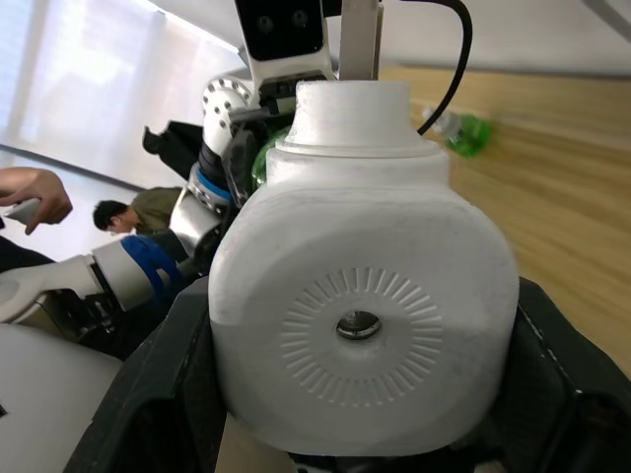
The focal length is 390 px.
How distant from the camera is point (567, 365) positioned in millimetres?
60

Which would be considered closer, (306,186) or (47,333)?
(306,186)

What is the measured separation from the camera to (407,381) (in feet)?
0.246

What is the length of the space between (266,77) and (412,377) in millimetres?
191

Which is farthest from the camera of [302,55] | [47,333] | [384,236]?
[47,333]

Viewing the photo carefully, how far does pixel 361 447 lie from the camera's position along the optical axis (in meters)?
0.080

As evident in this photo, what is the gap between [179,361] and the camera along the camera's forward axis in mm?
63

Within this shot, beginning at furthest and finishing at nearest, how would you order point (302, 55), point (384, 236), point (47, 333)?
point (47, 333), point (302, 55), point (384, 236)

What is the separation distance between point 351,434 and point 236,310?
0.037 metres

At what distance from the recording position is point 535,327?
0.067m

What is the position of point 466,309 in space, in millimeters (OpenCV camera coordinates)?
(27, 13, 69)

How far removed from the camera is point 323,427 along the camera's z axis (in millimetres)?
79

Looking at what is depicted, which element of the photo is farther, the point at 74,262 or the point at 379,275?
the point at 74,262

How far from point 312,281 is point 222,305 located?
1.7 centimetres

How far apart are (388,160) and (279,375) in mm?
45

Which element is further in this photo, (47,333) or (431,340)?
(47,333)

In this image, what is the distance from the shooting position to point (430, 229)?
2.53 inches

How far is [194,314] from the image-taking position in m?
0.075

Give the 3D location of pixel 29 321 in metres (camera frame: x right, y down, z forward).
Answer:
(-0.222, 0.067, 0.295)

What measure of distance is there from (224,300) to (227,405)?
0.082ft

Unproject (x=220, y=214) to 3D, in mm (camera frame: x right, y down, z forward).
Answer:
(-89, -20, 360)

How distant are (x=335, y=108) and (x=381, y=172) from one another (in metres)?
0.014

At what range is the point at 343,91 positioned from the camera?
0.226 ft
